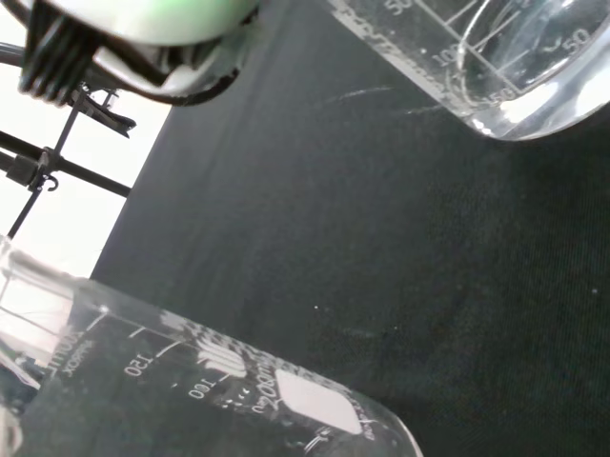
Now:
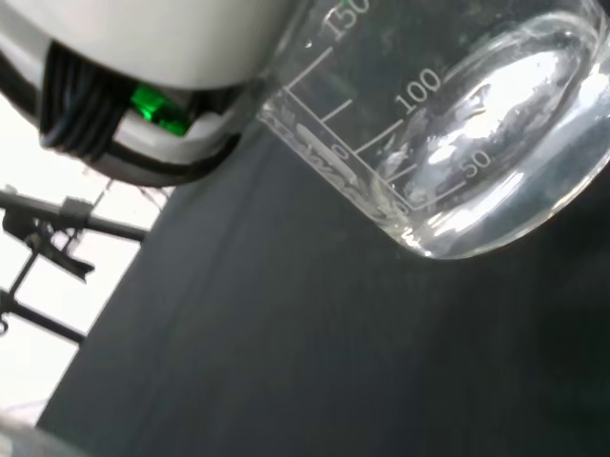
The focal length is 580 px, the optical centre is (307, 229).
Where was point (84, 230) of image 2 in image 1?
[117, 88]
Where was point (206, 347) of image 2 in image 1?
[236, 204]
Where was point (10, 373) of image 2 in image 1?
[68, 224]
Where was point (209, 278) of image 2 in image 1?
[237, 138]
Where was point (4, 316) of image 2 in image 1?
[53, 173]
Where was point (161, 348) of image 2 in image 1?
[197, 205]
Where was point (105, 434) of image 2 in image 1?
[153, 280]
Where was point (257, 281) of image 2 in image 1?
[282, 142]
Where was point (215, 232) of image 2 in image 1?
[243, 91]
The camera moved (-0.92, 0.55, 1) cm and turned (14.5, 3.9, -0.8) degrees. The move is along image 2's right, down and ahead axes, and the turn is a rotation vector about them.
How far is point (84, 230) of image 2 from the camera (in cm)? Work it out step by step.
In image 1: (117, 88)
Lens distortion: small
Without the rotation = (117, 88) rotated by (-14.5, -3.9, 0.8) degrees = (79, 233)
Shift in x = 79 - 84 = -5 px, too small to triangulate
Depth ≈ 67.6 cm
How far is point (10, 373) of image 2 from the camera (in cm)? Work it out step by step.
In image 1: (68, 224)
Lens distortion: small
Without the rotation = (68, 224) rotated by (-14.5, -3.9, 0.8) degrees = (11, 372)
Shift in x = 11 - 10 = 1 px, too small to triangulate
Depth ≈ 309.7 cm
